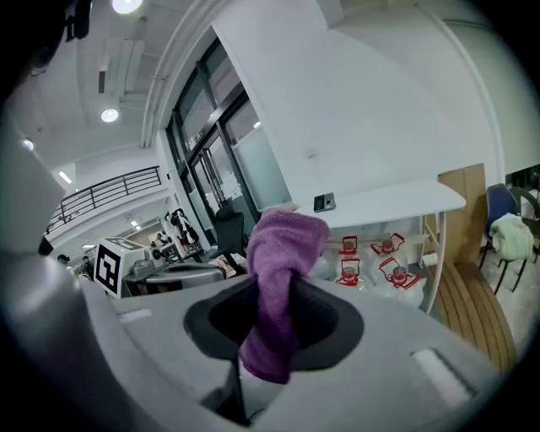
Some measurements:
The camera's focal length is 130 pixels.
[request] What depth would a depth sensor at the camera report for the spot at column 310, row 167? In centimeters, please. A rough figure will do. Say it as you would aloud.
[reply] one hundred twenty-two centimetres
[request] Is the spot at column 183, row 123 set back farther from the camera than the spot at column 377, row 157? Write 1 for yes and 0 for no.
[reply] 1
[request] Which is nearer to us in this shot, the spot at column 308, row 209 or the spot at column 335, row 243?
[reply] the spot at column 335, row 243
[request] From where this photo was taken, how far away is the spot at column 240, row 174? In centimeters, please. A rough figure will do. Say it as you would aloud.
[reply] two hundred fifteen centimetres
